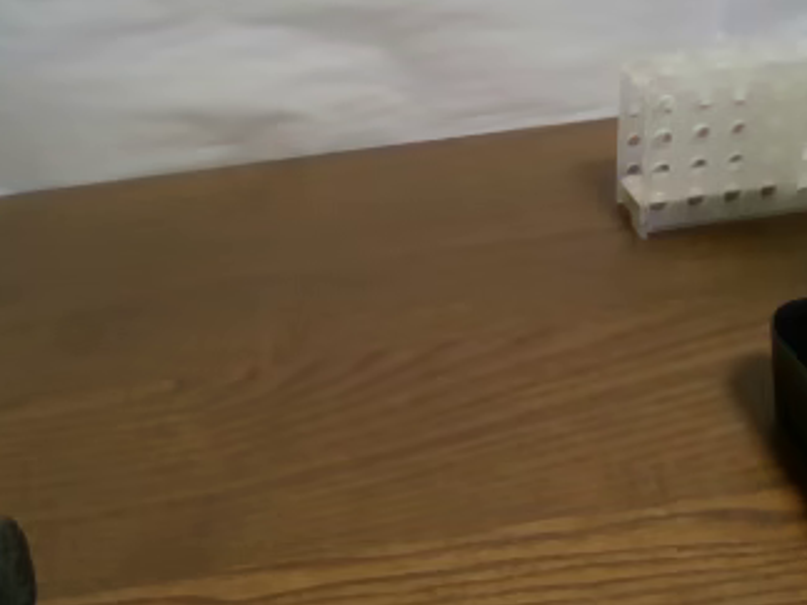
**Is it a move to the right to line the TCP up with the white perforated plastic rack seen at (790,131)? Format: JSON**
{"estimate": true}

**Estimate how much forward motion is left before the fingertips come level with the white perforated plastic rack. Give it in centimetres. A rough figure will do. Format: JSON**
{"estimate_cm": 38}

